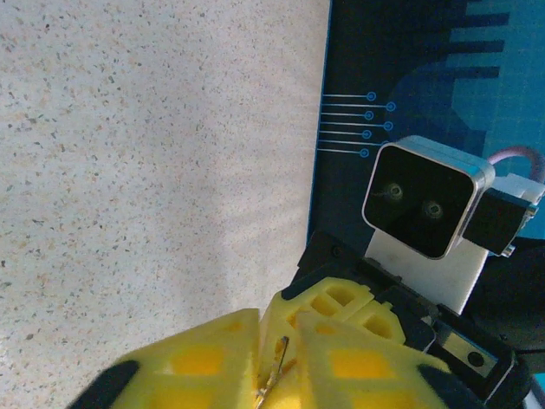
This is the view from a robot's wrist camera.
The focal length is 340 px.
From the camera's point of view, is the key at pixel (x=279, y=365) more than 20 centimetres away? No.
How far do you reckon point (x=133, y=182) is from the key at pixel (x=279, y=365), in centimetres? Roughly is fine. Digits only. 19
From the camera, how far is point (x=476, y=392), in centimetres? Roughly is fine. Digits only. 14
in the picture how much farther away point (x=230, y=120) is than point (x=368, y=269)
Report lengths in centimetres. Roughly is fine. Digits only. 20
From where the camera is, is point (x=322, y=16) the more distant one compared to point (x=327, y=204)? No.
In this image, which is closer: point (x=133, y=182) or point (x=491, y=81)? point (x=133, y=182)
how far is point (x=491, y=81) from point (x=368, y=269) in real life
Report lengths in centimetres. Roughly is fine. Digits only. 59
